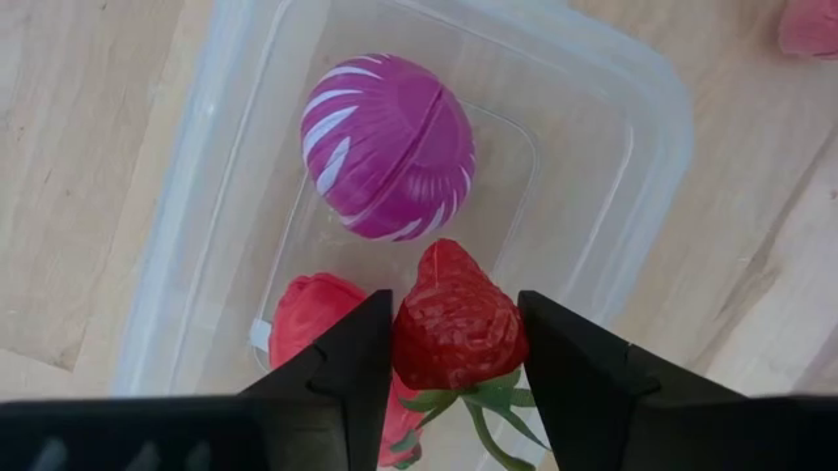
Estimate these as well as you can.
From the camera's viewpoint, should the tupperware at (629, 143) be moved right or left to close the sideways gap to the magenta ball at (386, 143)?
A: right
B: left

B

Would pulling the tupperware at (629, 143) toward the magenta ball at (386, 143) mean dragging it to the right in the image?
A: yes
B: no

B

Would the strawberry at (460, 327) lead if the tupperware at (629, 143) and the strawberry at (460, 327) got reeled in toward the camera together?
A: no
B: yes

B

